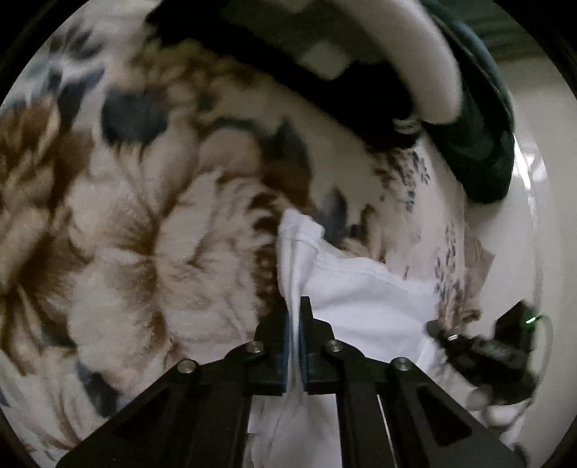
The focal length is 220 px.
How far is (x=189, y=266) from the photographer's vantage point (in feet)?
0.377

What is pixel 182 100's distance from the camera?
0.110 meters

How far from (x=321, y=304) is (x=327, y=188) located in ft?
0.326

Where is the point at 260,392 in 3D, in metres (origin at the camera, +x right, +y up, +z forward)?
(-0.011, -0.055, 0.065)

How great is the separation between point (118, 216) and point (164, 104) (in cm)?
7.6

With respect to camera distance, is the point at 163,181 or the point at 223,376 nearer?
the point at 223,376

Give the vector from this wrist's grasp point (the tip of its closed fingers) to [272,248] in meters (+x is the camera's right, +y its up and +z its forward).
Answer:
(-0.013, 0.030, 0.020)

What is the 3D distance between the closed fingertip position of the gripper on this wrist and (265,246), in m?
0.039

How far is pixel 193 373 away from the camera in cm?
6.1

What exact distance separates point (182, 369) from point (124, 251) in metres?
0.071

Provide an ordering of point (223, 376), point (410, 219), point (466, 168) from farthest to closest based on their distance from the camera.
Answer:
point (466, 168) → point (410, 219) → point (223, 376)

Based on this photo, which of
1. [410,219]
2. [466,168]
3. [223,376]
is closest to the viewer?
[223,376]

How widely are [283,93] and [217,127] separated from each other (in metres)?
0.075

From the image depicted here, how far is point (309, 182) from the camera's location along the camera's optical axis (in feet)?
0.576

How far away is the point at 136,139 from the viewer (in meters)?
0.094

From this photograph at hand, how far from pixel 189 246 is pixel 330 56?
0.165 meters

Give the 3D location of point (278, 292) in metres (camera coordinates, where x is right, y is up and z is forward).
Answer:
(-0.010, -0.035, 0.150)

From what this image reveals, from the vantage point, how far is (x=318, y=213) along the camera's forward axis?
180 mm

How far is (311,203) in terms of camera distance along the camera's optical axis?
176 mm

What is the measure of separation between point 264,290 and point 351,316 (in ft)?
0.274

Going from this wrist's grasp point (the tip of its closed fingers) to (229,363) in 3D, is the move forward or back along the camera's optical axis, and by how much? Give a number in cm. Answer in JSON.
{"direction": "back", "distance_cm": 6.2}

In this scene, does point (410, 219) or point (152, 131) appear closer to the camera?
point (152, 131)

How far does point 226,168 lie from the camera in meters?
0.133

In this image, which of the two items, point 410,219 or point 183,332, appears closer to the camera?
point 183,332

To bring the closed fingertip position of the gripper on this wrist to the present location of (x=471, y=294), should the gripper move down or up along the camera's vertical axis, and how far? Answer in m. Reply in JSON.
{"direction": "down", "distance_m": 0.144}

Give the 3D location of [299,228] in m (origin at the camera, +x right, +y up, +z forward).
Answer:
(0.005, 0.008, 0.146)

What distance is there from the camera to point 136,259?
9.6 cm
